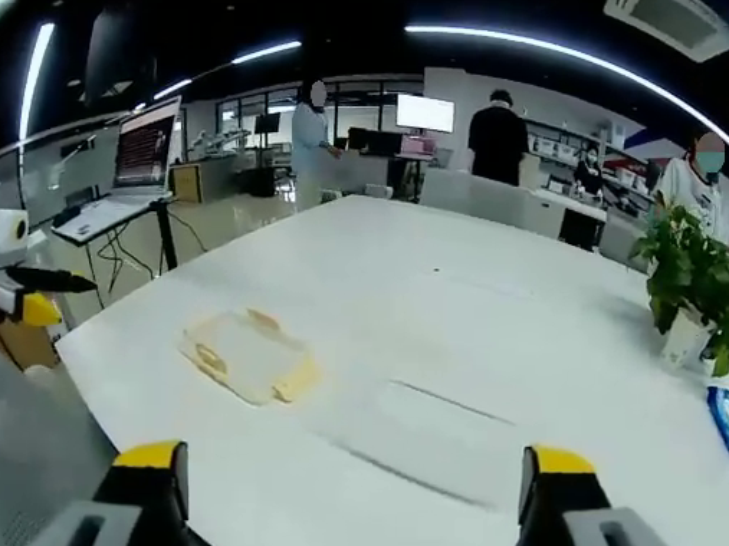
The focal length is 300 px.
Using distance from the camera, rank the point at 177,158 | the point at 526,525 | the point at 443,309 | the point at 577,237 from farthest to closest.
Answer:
the point at 177,158 > the point at 577,237 > the point at 443,309 > the point at 526,525

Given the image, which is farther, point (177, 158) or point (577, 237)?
point (177, 158)

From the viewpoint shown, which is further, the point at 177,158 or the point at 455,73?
the point at 177,158

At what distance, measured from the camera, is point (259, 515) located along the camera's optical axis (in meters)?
0.18

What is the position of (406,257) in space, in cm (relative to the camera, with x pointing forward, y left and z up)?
(68.2, -9.4, 3.5)

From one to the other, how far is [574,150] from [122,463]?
546.1 cm

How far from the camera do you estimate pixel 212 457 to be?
0.22 metres

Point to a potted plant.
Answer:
(702,286)

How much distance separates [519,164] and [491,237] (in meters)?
1.70

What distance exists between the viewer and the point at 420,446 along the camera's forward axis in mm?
257

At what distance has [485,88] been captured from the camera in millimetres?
4048

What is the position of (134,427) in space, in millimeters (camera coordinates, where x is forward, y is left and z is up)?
(226, 251, -162)

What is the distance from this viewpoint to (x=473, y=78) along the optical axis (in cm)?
406.3

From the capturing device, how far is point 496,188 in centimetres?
109.4

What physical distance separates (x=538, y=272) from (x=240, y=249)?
29.14 inches

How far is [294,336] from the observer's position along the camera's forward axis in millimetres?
400

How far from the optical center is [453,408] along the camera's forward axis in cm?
30.0

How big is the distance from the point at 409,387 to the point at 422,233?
1.960 feet
